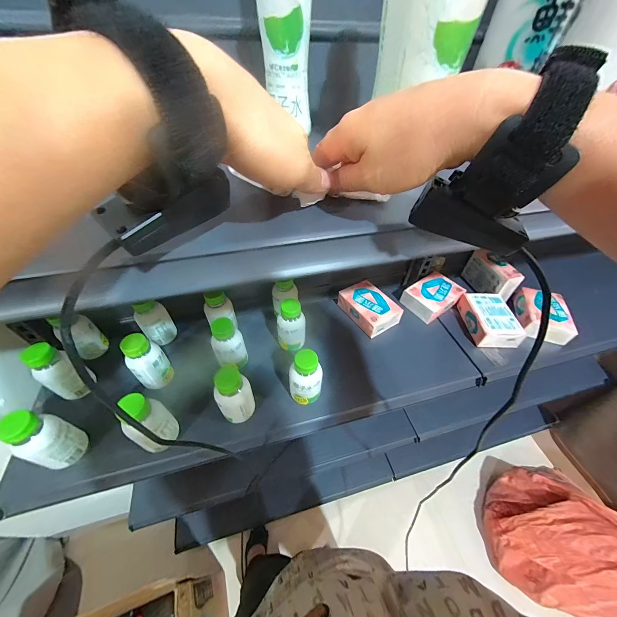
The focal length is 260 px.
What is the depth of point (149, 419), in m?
0.389
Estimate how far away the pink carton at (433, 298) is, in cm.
67.8
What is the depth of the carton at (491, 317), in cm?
62.9
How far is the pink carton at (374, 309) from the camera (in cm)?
65.0
